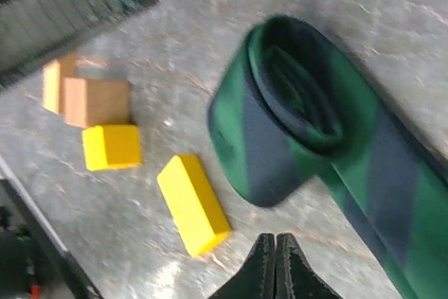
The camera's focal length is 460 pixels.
With two side-by-side cameras at this spot, which would have the bigger pixel offset between views: the yellow block located at (200, 221) or the dark green-and-navy plaid fabric necktie located at (304, 124)?
the dark green-and-navy plaid fabric necktie
With col = int(2 * x / width), which index would the dark green-and-navy plaid fabric necktie located at (304, 124) get, column 0 or column 1?
column 1
If the picture were mirrored horizontally, on which side of the dark green-and-navy plaid fabric necktie located at (304, 124) would the yellow block located at (200, 221) show up, left or right?
right
Would the camera flash's light be stronger by the time it reached the yellow block located at (200, 221) than at the dark green-and-navy plaid fabric necktie located at (304, 124)?
no
